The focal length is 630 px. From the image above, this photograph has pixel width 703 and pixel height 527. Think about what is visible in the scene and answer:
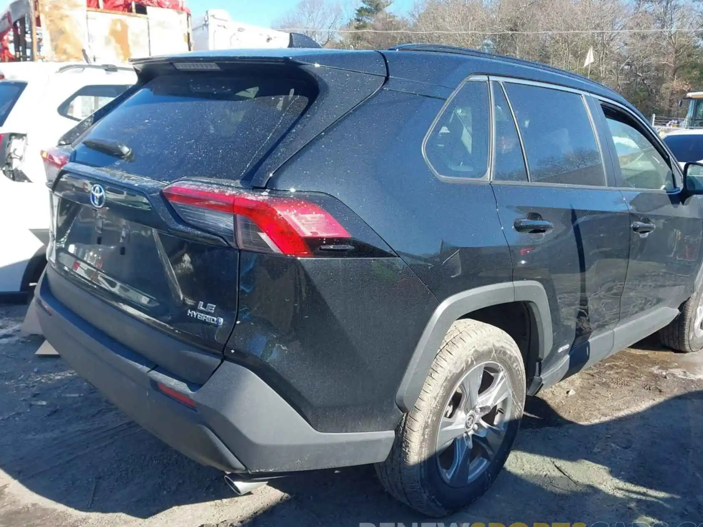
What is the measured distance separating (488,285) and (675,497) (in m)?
1.51

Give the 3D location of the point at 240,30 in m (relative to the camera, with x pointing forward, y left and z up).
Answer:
(11.66, 2.03, 4.25)

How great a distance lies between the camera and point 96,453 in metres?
3.26

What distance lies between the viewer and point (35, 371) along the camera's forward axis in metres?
4.22

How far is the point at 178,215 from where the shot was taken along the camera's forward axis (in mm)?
2138

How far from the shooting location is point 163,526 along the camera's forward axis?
272 centimetres

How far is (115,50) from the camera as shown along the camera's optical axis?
1053 centimetres

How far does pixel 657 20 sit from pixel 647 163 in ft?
137

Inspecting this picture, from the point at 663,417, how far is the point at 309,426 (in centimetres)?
268

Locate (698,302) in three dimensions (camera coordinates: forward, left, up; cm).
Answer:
(469, -261, -29)

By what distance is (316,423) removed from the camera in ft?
7.10

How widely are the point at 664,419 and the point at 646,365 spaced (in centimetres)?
93

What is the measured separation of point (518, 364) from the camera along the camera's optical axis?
2901mm

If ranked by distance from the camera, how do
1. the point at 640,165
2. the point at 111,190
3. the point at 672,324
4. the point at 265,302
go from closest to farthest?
the point at 265,302 < the point at 111,190 < the point at 640,165 < the point at 672,324

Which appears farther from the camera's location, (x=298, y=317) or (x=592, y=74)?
(x=592, y=74)

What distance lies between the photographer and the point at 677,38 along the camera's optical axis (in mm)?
38125

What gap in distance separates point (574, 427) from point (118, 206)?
278 cm

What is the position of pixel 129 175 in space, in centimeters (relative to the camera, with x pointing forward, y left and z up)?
(241, 83, 33)

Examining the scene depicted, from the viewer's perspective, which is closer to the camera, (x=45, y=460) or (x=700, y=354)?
(x=45, y=460)

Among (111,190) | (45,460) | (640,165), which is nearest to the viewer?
(111,190)

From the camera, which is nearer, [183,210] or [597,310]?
[183,210]

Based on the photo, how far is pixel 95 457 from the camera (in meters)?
3.24

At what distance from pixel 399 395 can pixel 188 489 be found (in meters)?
1.29
